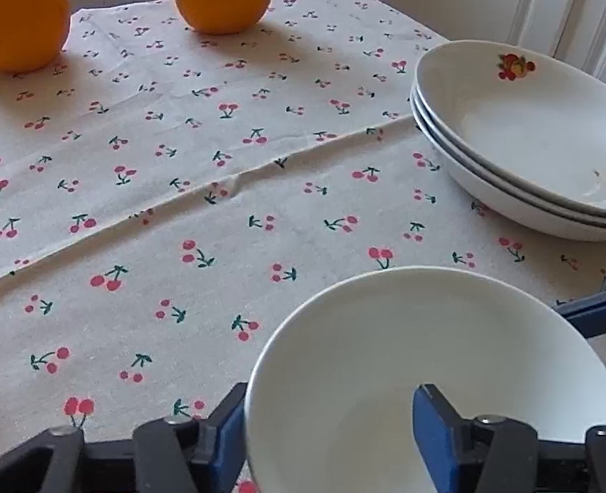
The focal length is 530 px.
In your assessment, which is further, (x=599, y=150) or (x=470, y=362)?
(x=599, y=150)

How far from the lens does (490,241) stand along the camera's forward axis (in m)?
0.270

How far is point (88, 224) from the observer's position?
0.250 m

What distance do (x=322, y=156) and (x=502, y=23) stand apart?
2.588ft

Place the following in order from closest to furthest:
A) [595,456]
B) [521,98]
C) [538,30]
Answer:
[595,456] < [521,98] < [538,30]

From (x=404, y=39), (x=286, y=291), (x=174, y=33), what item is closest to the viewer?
(x=286, y=291)

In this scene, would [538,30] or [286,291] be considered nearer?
[286,291]

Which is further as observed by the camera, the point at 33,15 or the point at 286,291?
the point at 33,15

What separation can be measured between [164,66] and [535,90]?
27.4cm

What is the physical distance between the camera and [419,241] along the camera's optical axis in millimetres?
264

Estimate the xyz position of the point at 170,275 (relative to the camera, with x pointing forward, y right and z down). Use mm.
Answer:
(234, -60, 13)

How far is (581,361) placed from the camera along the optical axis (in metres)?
0.152

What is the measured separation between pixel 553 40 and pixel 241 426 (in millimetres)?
926

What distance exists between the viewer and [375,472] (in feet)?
0.516

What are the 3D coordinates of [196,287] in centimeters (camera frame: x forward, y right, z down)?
(23.1, -4.7, 1.8)

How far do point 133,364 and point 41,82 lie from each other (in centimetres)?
25.6

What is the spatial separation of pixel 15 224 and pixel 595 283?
30.9 cm

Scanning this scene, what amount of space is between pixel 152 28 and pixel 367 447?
38.9 centimetres

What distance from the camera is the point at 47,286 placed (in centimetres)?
22.2

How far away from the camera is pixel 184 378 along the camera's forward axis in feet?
0.654

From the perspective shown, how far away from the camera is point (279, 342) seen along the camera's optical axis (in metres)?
0.155

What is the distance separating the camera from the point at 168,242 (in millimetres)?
247

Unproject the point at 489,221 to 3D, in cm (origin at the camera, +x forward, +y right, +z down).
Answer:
(28.1, 10.3, -1.5)
